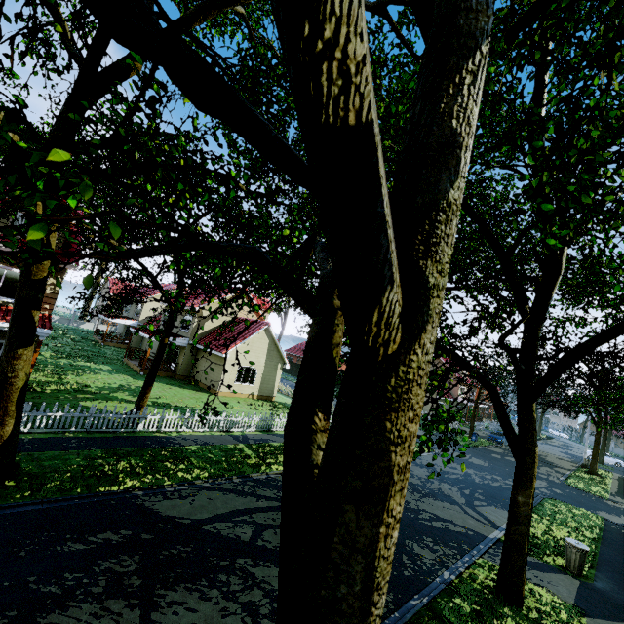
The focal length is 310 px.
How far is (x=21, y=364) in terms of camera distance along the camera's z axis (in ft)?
27.8

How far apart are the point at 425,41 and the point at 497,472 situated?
28.5m

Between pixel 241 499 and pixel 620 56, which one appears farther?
pixel 241 499

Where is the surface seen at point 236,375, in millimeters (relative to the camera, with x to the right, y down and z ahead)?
(-6168, 5213, 25469)

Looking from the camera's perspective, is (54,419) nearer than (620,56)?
No

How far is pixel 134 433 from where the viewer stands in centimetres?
1346

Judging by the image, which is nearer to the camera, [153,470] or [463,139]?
[463,139]

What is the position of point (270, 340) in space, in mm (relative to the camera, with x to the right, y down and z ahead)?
(-3665, 2544, 27594)

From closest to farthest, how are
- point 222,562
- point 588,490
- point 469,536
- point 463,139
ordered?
point 463,139 → point 222,562 → point 469,536 → point 588,490

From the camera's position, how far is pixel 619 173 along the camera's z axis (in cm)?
646

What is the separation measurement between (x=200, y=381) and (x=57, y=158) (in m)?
26.3

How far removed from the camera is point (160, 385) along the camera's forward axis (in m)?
23.1

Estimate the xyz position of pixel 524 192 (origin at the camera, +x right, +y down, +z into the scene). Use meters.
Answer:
(3.03, -1.71, 4.46)

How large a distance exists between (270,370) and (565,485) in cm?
2549

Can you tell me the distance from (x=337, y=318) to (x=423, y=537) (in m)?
12.0

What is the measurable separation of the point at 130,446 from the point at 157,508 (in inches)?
166

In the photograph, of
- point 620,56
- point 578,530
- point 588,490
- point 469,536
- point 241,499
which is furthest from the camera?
point 588,490

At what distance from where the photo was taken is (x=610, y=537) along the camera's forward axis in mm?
15500

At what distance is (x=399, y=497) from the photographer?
1.73 meters

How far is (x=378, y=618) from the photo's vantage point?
163cm

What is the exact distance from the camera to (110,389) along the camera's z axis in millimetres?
18875

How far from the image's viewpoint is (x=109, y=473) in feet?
32.8

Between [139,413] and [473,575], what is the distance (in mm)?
14487
